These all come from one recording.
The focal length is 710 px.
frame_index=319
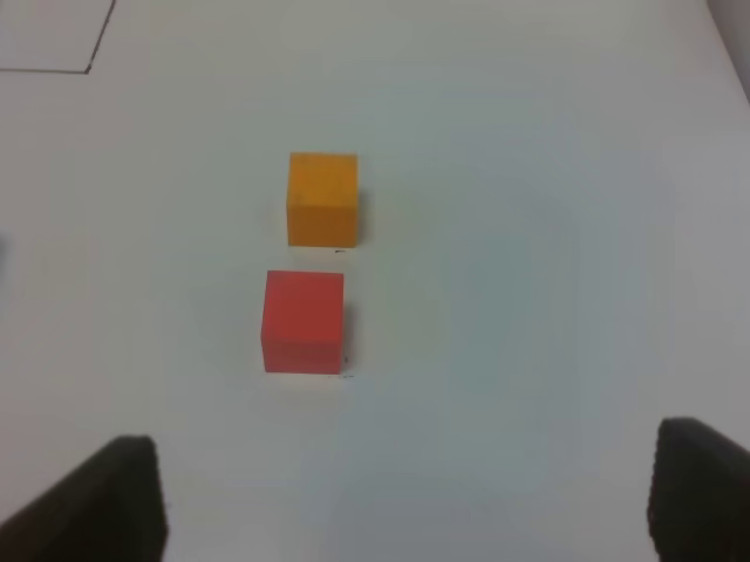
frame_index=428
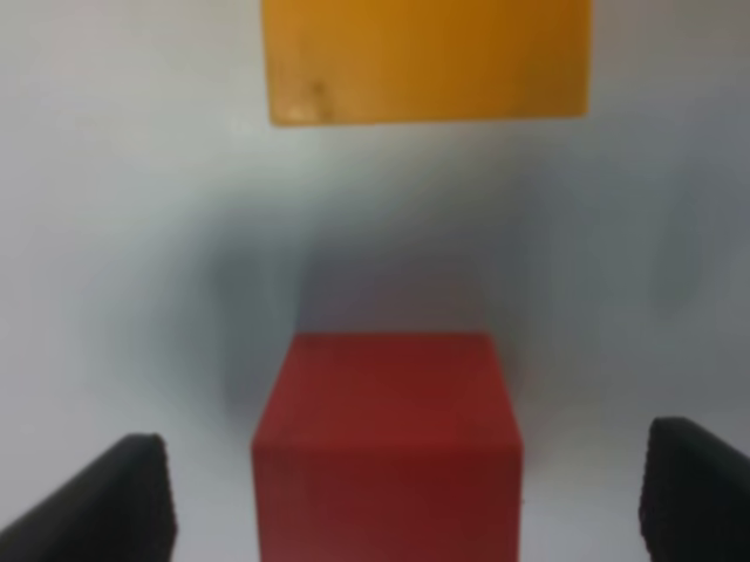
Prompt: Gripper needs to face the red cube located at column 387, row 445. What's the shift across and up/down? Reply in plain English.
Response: Needs 0.2 centimetres left and 1.6 centimetres up to point at the red cube located at column 387, row 445.

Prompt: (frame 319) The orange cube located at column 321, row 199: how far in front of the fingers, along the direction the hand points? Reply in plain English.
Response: 29.9 centimetres along the approach axis.

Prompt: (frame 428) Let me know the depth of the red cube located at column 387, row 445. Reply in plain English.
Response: Looks like 9.7 centimetres.

